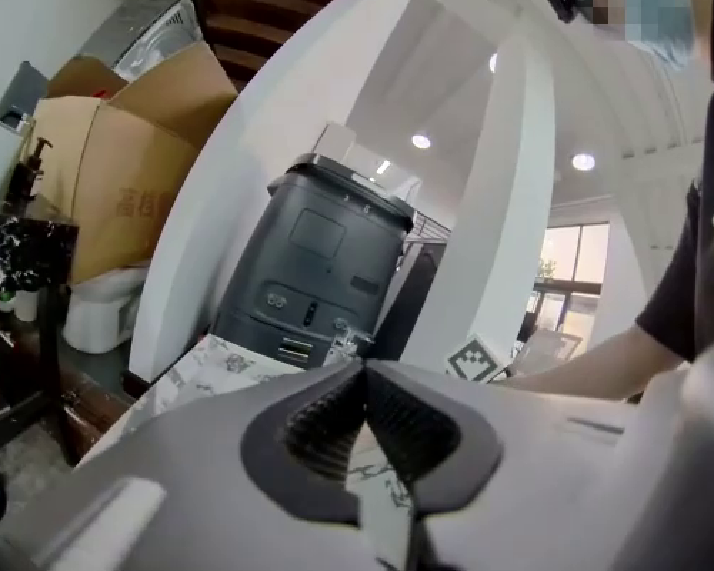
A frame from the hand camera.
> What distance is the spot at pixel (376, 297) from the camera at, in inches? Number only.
31
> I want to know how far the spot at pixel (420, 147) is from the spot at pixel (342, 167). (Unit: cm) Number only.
443
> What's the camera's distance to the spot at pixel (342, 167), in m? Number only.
0.62
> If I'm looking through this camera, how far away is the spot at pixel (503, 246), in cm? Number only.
50
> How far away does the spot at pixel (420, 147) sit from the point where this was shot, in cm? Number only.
394
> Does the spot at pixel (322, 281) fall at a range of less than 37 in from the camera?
yes
